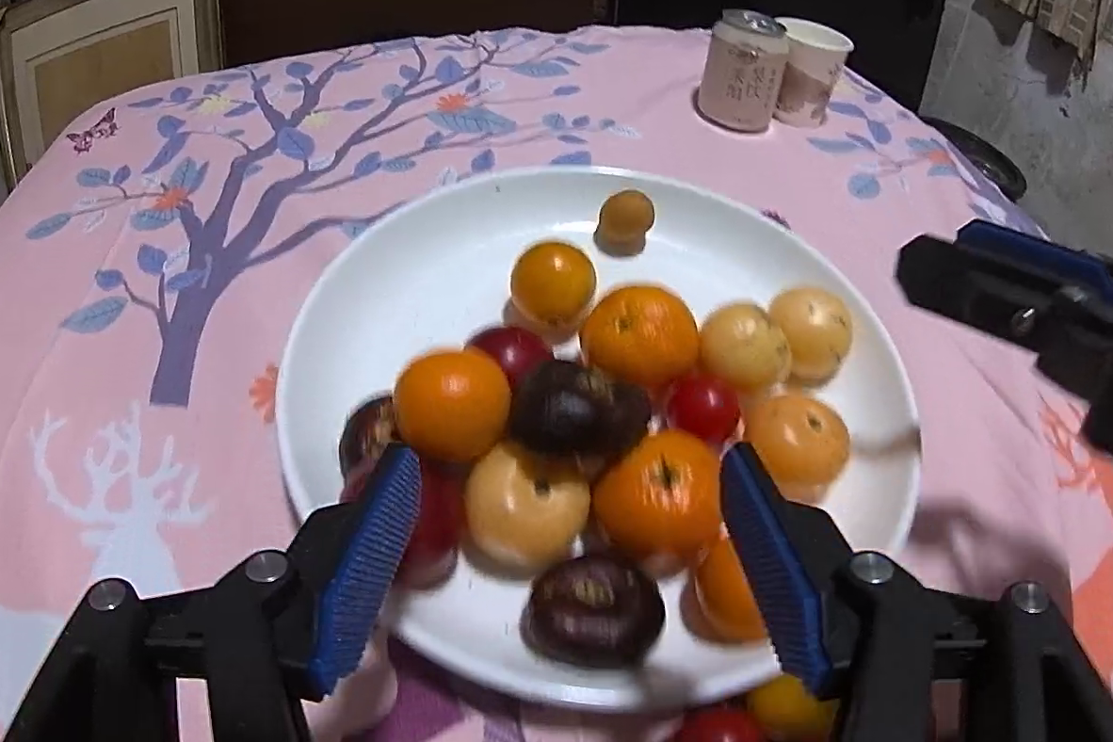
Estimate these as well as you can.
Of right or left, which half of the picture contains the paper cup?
right
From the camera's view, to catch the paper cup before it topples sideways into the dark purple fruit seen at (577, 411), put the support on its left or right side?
left
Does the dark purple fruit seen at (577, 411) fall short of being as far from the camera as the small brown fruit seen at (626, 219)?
yes
